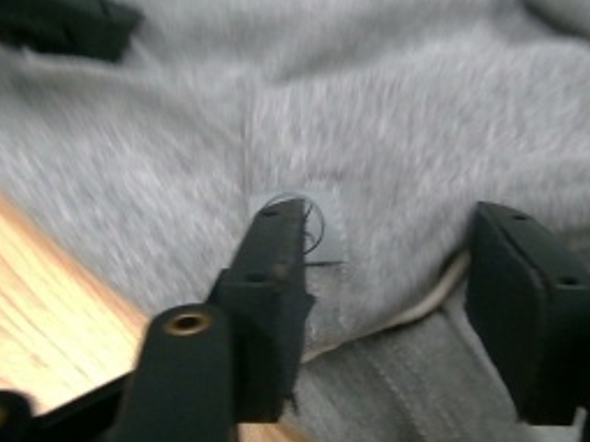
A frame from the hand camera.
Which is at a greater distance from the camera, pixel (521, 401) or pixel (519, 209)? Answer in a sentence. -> It would be pixel (519, 209).
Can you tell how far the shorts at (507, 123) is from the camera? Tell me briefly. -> Around 12 cm.
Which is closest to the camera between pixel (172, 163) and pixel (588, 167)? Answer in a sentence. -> That would be pixel (588, 167).
